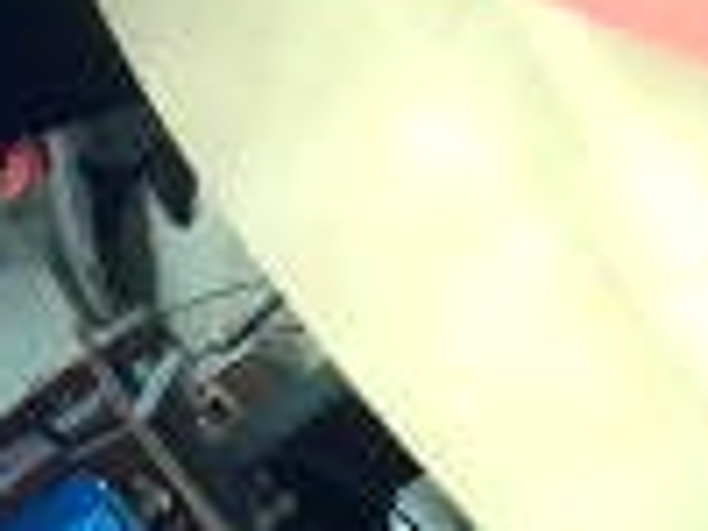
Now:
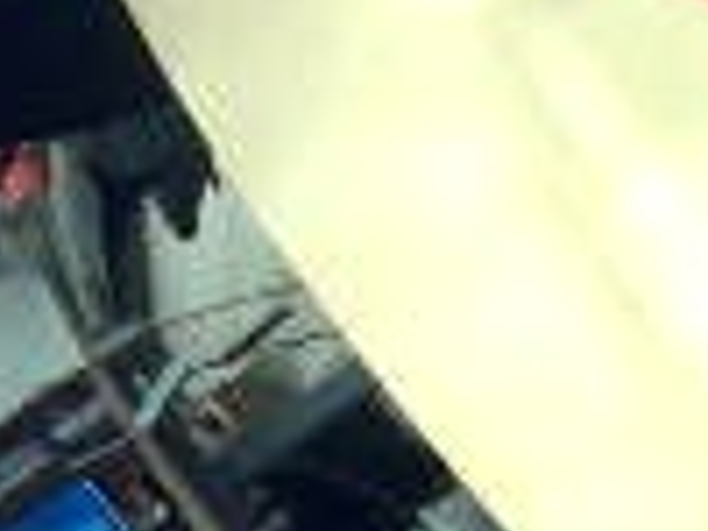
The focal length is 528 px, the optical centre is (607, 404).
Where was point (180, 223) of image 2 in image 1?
[176, 209]
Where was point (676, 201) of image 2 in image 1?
[631, 200]
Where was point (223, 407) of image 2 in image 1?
[225, 390]
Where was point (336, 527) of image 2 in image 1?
[332, 513]
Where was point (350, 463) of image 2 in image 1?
[352, 447]
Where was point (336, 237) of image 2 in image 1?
[302, 235]
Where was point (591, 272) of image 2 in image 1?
[548, 274]
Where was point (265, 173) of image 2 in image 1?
[233, 170]
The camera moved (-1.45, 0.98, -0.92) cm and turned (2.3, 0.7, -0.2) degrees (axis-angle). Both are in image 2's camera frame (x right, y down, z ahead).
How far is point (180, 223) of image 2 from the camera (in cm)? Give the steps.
Match in image 1: (176, 209)
Lens distortion: too large to triangulate
Estimated depth ~ 83.5 cm
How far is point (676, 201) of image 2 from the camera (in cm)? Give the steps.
Match in image 1: (631, 200)
Lens distortion: too large to triangulate
Estimated depth ~ 14.2 cm
